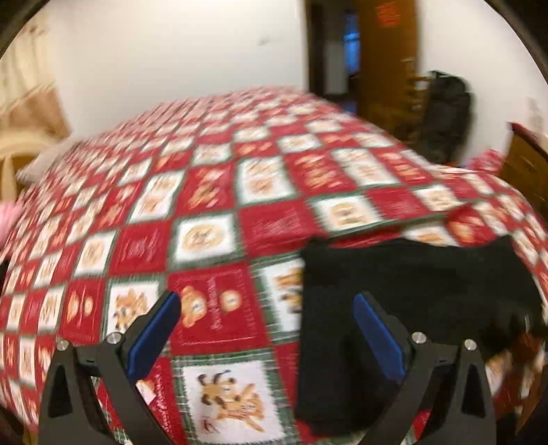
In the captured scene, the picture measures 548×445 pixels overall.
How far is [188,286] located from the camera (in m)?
0.209

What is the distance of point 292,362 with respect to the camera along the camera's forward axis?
0.498ft

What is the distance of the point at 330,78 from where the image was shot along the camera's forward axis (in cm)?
330.3

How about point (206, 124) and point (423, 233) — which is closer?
point (423, 233)

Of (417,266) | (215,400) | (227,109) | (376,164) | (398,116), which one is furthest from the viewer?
(398,116)

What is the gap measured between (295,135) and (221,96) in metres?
0.921

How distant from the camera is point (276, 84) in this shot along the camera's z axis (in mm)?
1912

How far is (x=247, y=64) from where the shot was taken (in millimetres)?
1687

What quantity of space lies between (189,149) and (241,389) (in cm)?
48.4

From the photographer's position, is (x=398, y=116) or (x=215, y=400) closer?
(x=215, y=400)

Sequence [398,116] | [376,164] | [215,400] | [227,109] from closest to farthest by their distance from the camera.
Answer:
[215,400] → [376,164] → [227,109] → [398,116]

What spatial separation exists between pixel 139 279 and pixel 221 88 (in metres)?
2.113

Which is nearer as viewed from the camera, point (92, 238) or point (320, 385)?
point (320, 385)

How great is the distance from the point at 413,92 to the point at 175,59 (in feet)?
7.417

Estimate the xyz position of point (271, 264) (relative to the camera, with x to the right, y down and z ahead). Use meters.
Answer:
(-0.003, 0.045, 0.227)

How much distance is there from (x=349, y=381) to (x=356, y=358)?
2.0 centimetres

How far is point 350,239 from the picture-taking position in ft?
0.787

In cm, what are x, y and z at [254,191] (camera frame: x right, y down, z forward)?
(-2.9, -4.8, 32.7)

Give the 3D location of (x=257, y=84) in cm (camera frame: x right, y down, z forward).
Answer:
(-15.8, -142.5, 185.7)

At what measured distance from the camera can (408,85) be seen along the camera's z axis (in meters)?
1.423

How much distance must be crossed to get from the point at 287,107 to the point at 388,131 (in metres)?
1.320

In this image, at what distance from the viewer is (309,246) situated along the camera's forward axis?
0.777 feet

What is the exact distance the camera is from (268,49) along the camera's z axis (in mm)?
1639
